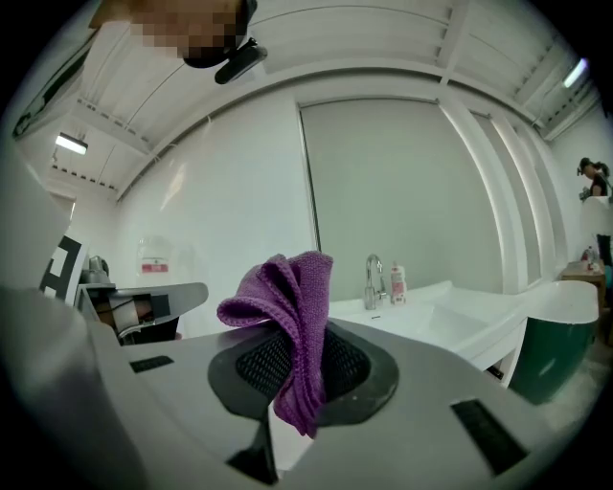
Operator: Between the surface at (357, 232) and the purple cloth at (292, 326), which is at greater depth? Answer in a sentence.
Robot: The surface at (357, 232) is further away.
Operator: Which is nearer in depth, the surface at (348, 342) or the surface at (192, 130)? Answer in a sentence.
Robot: The surface at (348, 342) sits closer.
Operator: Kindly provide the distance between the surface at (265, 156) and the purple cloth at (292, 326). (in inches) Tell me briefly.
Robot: Around 44.6 in, point to point.
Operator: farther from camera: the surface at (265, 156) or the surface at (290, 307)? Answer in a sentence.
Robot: The surface at (265, 156) is further away.
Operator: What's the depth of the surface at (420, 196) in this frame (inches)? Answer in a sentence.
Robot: It's 32.6 in away.
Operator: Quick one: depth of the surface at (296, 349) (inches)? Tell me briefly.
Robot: Looks like 3.1 in.
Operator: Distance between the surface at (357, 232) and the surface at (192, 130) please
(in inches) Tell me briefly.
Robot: Just about 86.8 in.
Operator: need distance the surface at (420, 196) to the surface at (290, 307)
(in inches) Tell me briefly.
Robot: About 45.2 in, straight-line.
